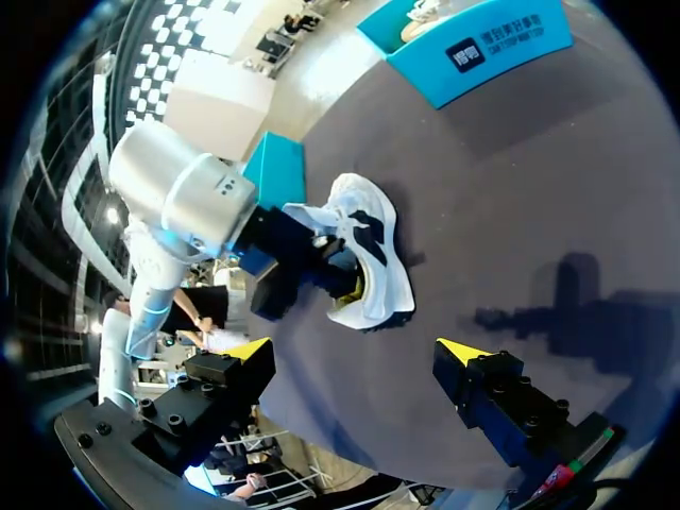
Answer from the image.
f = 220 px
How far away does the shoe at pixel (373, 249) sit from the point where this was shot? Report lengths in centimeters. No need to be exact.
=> 32 centimeters.
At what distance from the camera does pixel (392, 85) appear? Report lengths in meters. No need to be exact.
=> 0.40 meters.
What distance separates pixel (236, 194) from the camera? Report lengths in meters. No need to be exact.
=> 0.19 meters.
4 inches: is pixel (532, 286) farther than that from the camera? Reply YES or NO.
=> YES.
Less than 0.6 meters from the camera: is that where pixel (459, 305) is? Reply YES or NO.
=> YES.
